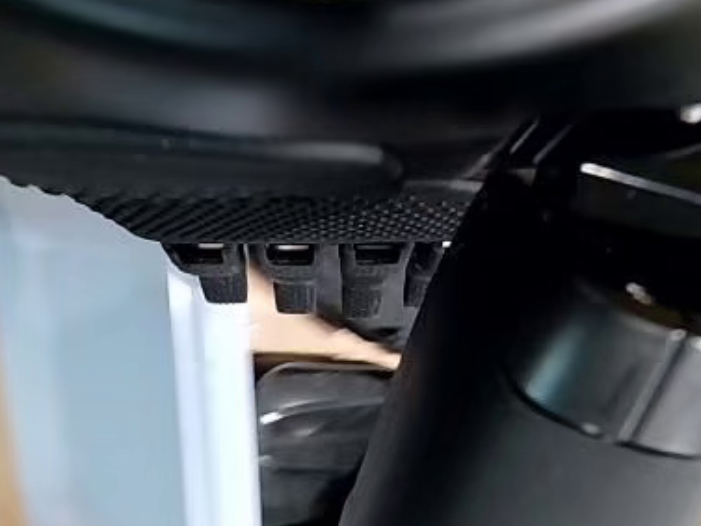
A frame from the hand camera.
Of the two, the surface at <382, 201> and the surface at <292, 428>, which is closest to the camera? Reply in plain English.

The surface at <382, 201> is nearer.

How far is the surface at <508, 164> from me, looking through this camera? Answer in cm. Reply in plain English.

The camera is 6.5 centimeters from the surface at <508, 164>.

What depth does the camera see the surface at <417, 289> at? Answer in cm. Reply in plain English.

Roughly 15.6 centimeters.

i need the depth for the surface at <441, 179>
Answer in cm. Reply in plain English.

It's roughly 7.0 centimeters from the lens.

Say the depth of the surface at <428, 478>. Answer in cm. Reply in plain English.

Roughly 6.3 centimeters from the viewpoint.

